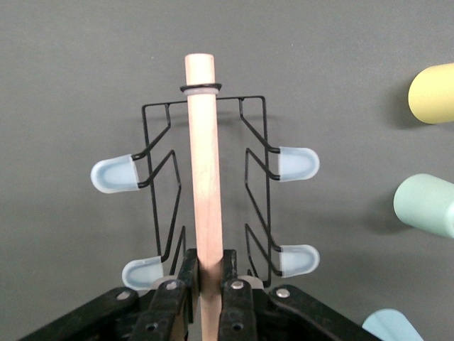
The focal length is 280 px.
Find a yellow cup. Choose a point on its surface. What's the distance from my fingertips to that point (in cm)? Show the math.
Where the fingertips would meet: pixel (211, 277), depth ≈ 16.4 cm
Yellow cup: pixel (430, 94), depth ≈ 33.4 cm
Ahead = object depth - fingertip depth = 33.4 - 16.4 = 17.0 cm
Right of the fingertips ≈ 25.8 cm
Down from the fingertips ≈ -16.0 cm
Straight-line distance = √(ahead² + right² + down²) = √(17.0² + 25.8² + (-16.0)²) = 34.8 cm
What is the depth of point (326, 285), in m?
0.402
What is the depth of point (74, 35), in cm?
33.6
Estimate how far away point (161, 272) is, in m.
0.166
